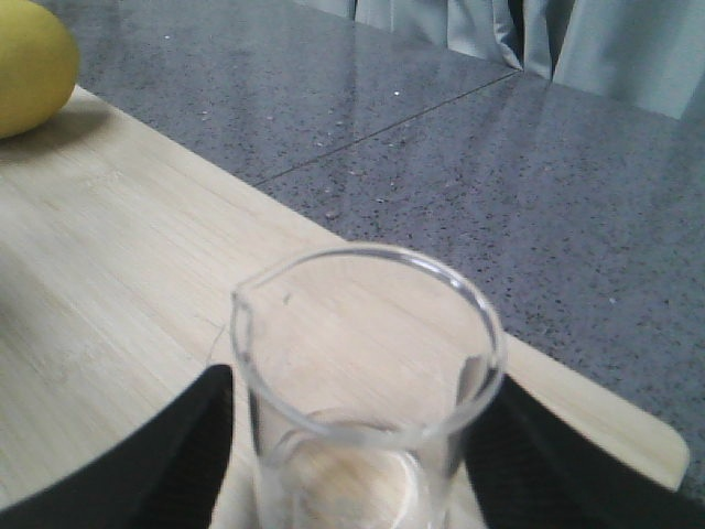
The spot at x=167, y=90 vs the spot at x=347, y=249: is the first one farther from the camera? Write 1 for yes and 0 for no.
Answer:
1
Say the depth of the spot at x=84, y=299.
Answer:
18 centimeters
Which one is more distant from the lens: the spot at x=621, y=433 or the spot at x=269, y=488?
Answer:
The spot at x=621, y=433
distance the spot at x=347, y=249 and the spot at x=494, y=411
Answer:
4 centimeters
